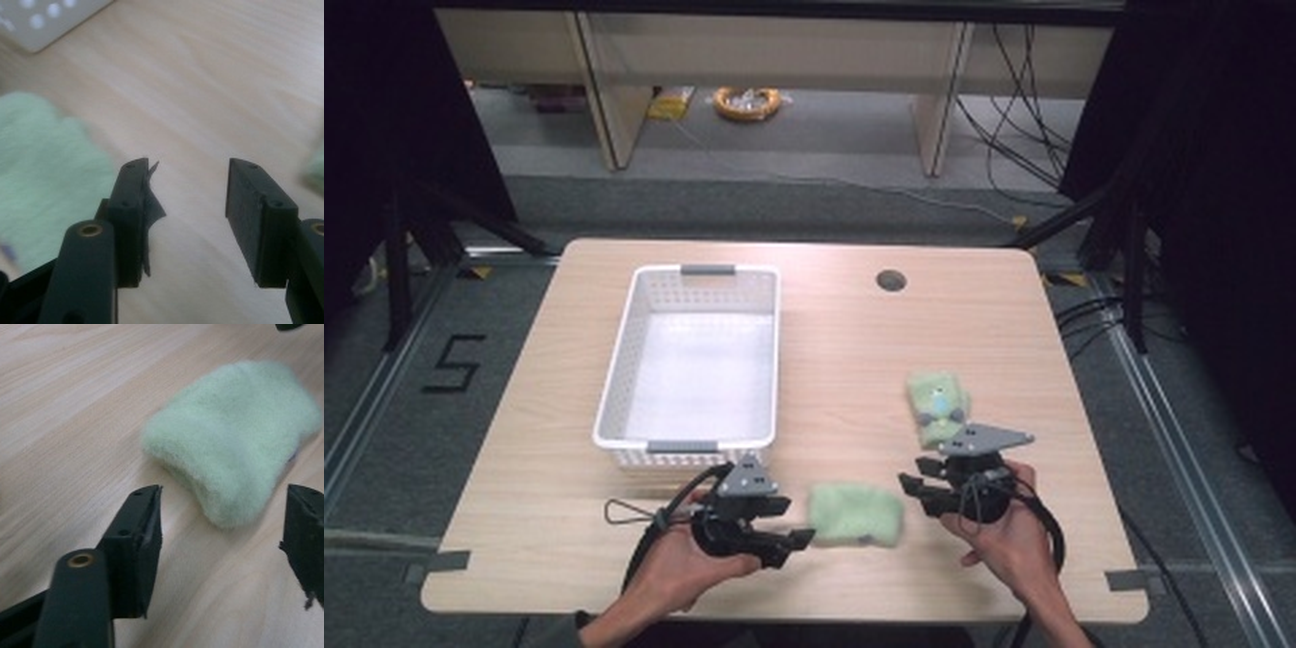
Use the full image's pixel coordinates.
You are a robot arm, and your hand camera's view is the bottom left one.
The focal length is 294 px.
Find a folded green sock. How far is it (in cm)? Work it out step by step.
Pixel: (232, 439)
Edges: (192, 383), (280, 477)
Apparent size = sqrt((280 - 192)^2 + (477 - 383)^2) = 129 px
True size: about 6.6 cm
Distance = focal length * true size / apparent size = 294 * 6.6 / 129 = 15.0 cm
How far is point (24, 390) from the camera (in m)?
0.161
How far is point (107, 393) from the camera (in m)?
0.172
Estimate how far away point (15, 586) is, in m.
0.114
